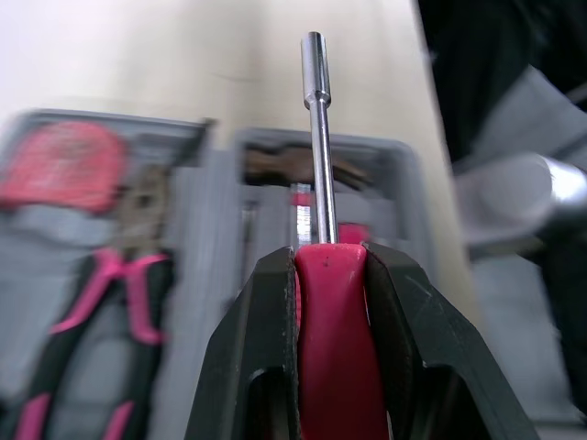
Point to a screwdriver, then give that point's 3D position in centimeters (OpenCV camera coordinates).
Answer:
[318, 166], at (0.7, -1.7, 11.1)

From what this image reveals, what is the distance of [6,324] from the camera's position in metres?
0.160

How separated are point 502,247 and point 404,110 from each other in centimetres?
16.8

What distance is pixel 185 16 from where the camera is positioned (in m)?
0.282

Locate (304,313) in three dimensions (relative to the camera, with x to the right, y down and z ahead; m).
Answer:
(0.002, 0.021, 0.083)

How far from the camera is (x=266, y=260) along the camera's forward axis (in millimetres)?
88

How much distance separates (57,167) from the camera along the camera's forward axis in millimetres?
191

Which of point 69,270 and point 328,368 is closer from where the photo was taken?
point 328,368

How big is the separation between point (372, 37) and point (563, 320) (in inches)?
10.58

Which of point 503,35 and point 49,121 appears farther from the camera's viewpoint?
point 503,35

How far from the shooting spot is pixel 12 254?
6.84 inches

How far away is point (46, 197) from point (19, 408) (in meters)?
0.098

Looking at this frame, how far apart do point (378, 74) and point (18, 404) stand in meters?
0.286

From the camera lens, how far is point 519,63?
0.814 metres

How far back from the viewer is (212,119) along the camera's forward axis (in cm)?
23.4

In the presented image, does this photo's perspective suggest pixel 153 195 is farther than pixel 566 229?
No

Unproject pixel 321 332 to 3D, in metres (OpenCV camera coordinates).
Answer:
(0.005, 0.024, 0.079)

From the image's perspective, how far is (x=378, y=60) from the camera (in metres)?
0.281
